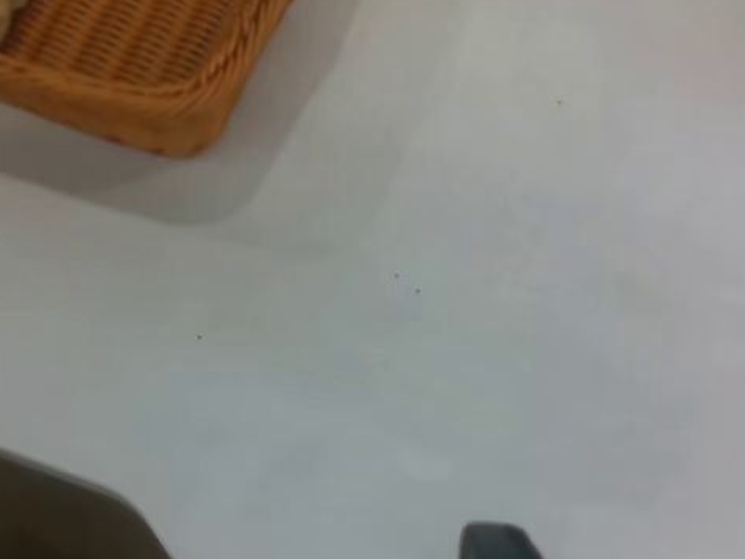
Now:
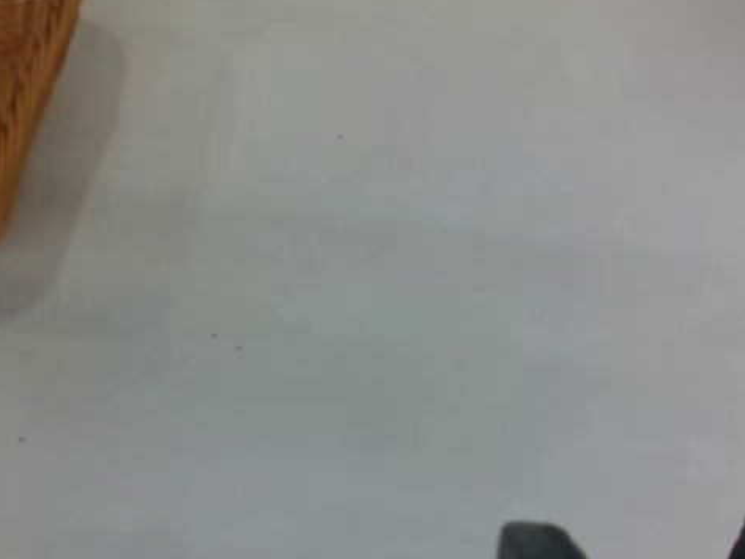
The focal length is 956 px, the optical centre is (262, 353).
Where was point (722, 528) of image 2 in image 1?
out of view
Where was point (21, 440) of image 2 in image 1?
[198, 337]
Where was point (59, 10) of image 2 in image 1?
out of view
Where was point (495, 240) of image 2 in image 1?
[701, 234]
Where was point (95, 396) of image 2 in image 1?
[273, 310]
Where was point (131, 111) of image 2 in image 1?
[356, 45]
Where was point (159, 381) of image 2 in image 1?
[335, 309]
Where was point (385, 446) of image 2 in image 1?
[545, 415]
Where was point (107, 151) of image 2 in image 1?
[326, 81]
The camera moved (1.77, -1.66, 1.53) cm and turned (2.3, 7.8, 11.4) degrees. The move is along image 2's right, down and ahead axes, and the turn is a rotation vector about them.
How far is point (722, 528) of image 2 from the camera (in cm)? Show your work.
Match in image 1: out of view, so can't triangulate
Depth by eye ≈ 42.6 cm
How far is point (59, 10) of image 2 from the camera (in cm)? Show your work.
Match in image 1: out of view, so can't triangulate
Depth by eye ≈ 44.1 cm
